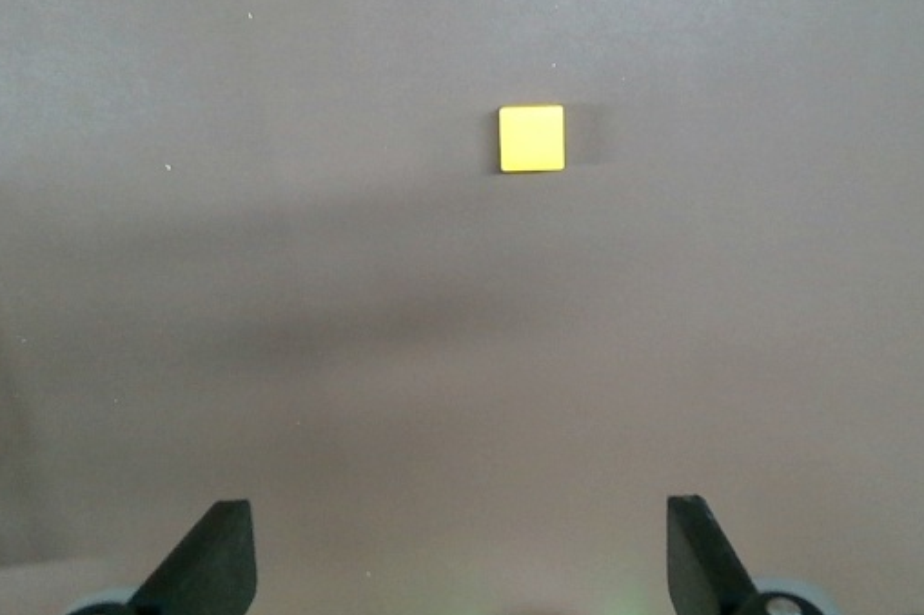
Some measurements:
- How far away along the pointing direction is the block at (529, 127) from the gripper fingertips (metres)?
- 0.398m
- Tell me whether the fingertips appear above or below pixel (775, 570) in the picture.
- above
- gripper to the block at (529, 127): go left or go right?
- right
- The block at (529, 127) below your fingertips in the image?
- no
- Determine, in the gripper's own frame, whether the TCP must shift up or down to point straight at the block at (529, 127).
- up
